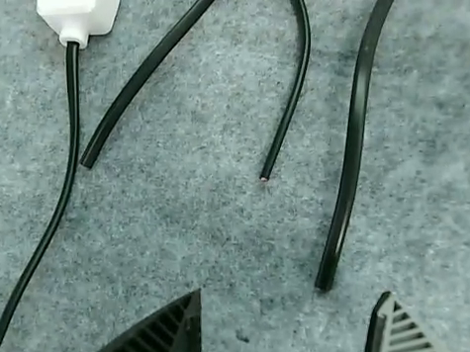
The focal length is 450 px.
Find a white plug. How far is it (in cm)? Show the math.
Pixel: (75, 20)
Opposite edges: (47, 24), (113, 24)
Apparent size = 113 - 47 = 66 px
Physical size ~ 2.6 cm
Distance = focal length * physical size / apparent size = 450 * 2.6 / 66 = 17.7 cm
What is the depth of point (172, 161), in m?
0.169
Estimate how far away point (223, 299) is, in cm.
15.4
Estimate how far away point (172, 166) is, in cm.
16.9
